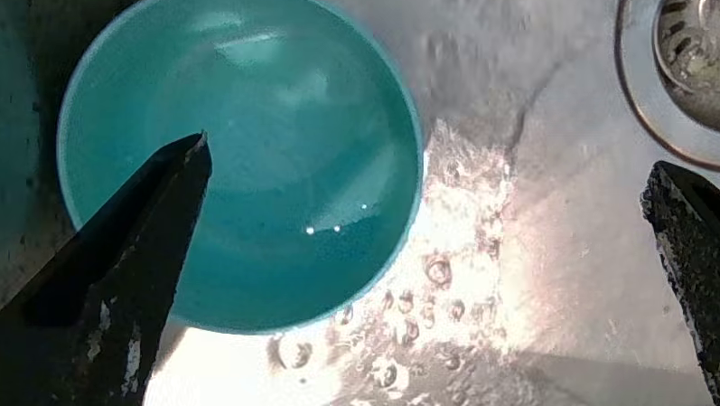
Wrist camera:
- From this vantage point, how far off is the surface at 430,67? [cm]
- 22.9 centimeters
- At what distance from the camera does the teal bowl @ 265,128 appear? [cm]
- 22.7 centimeters
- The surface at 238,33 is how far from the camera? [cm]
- 21.3 centimeters
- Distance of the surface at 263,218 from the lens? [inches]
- 9.1 inches
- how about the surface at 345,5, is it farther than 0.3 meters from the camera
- no
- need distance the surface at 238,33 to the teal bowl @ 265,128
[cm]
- 3.7 centimeters
